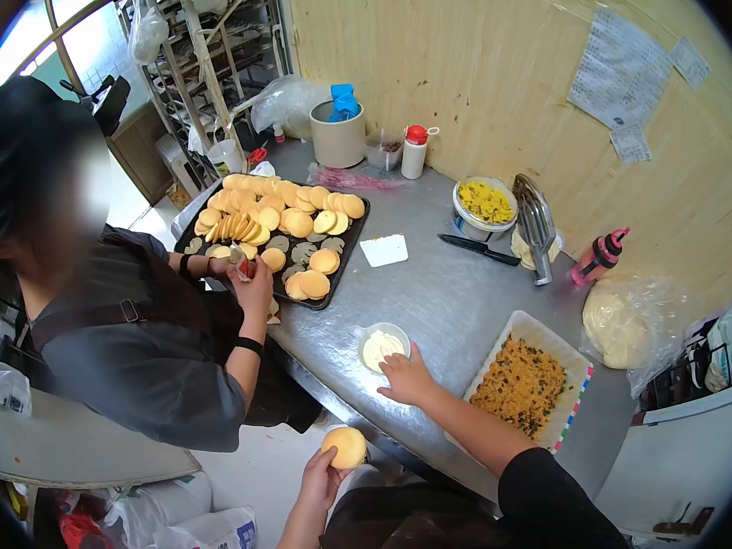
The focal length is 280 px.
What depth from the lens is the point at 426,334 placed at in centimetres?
69.6

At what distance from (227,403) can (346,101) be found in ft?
3.01

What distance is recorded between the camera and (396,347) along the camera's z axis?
0.64m

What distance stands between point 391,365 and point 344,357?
0.15 m

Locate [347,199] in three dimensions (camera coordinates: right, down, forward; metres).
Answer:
(-0.057, -0.229, 0.846)

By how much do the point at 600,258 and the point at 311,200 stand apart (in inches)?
35.38

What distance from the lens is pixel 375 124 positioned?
96.4cm

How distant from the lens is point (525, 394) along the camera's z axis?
22.43 inches

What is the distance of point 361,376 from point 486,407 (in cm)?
31.5

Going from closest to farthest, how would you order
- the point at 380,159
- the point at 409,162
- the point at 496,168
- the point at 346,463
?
the point at 346,463 < the point at 496,168 < the point at 409,162 < the point at 380,159

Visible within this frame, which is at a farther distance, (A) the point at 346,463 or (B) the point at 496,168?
(B) the point at 496,168

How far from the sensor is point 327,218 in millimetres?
832

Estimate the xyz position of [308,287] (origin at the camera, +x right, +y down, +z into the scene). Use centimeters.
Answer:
(-14.7, 3.3, 71.0)

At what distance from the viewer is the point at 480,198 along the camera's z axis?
2.524 feet

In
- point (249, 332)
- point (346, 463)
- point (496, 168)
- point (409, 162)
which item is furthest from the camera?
point (409, 162)

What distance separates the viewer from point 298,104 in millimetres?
849

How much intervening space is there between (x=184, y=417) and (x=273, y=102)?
3.299 ft

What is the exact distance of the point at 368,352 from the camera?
634 millimetres

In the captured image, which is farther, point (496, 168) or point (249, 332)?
point (496, 168)

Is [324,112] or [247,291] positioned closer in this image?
[247,291]

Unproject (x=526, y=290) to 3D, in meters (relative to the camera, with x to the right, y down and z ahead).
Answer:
(0.478, 0.048, 0.744)

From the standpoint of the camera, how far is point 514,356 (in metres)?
0.63

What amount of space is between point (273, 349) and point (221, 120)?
849mm
